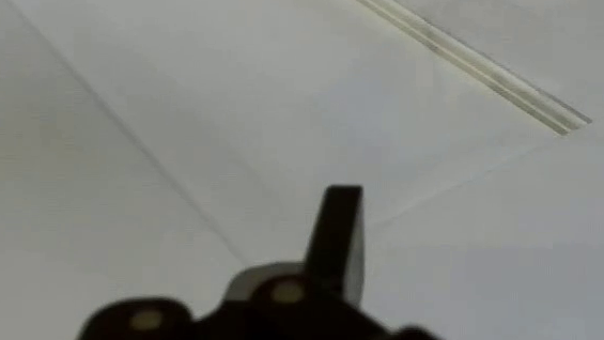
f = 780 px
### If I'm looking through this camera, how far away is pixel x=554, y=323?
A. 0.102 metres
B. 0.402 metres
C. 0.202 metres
B. 0.402 metres

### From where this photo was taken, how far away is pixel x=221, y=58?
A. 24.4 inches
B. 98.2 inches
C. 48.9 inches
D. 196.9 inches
A. 24.4 inches

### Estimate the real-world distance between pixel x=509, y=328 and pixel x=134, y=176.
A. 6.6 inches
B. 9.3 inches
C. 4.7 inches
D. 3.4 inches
B. 9.3 inches

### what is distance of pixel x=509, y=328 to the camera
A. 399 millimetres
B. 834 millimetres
A. 399 millimetres

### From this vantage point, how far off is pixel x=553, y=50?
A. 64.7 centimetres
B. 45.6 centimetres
A. 64.7 centimetres

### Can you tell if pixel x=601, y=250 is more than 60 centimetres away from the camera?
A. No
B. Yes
A. No

